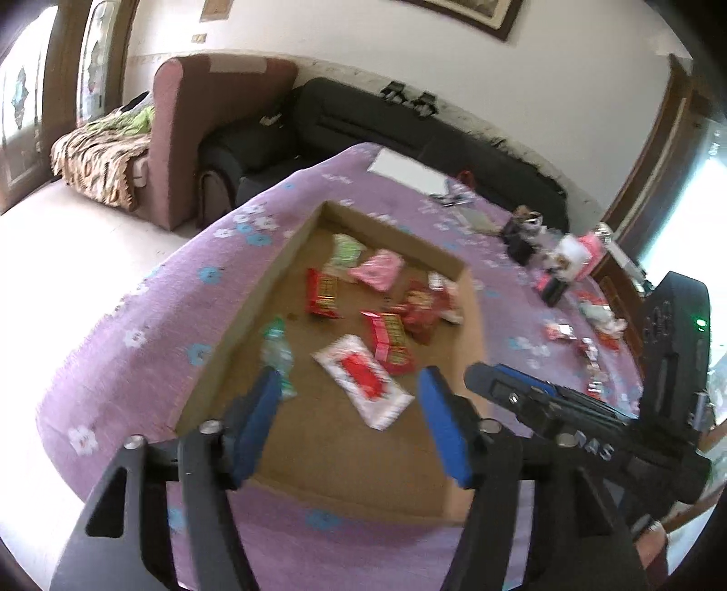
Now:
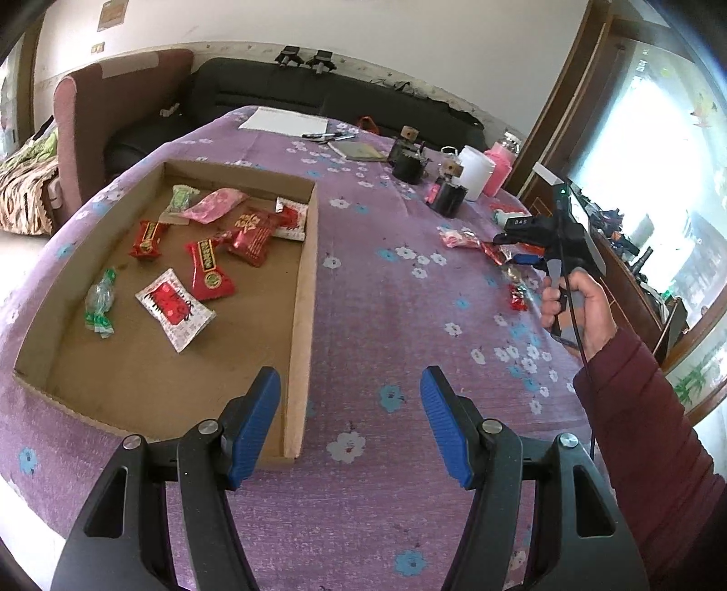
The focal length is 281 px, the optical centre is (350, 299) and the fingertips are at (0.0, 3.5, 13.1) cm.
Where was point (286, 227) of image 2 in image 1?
[445, 307]
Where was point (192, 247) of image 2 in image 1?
[374, 317]
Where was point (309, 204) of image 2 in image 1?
[459, 284]
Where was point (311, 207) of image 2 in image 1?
[465, 290]
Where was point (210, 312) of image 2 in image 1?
[408, 395]
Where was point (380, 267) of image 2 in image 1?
[507, 355]
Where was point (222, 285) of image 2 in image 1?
[407, 365]
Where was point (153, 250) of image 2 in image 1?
[334, 311]
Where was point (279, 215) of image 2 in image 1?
[442, 296]
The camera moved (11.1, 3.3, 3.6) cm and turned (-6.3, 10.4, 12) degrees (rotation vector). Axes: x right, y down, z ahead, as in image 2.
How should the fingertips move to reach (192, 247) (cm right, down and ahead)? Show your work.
In image 1: (374, 317)
Lens distortion: too large to triangulate
Estimated depth ≈ 20.5 cm
Right of the camera ≈ -13.2 cm
Down from the camera ≈ -4.4 cm
Offset = (right, down, depth) - fingertips = (-13.2, -4.4, 20.5) - (0.0, 3.5, 13.1) = (-13.2, -7.9, 7.4) cm
Between the fingers? no
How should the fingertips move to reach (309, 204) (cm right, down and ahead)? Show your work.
In image 1: (459, 284)
Lens distortion: too large to triangulate
Estimated depth ≈ 30.6 cm
Right of the camera ≈ -4.7 cm
Down from the camera ≈ -10.9 cm
Offset = (right, down, depth) - fingertips = (-4.7, -10.9, 30.6) - (0.0, 3.5, 13.1) = (-4.7, -14.4, 17.5) cm
Between the fingers? no
